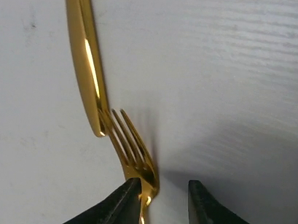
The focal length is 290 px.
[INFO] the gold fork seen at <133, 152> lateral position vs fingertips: 0.7 inches to the left
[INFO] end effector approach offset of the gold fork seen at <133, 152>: 0.8 inches
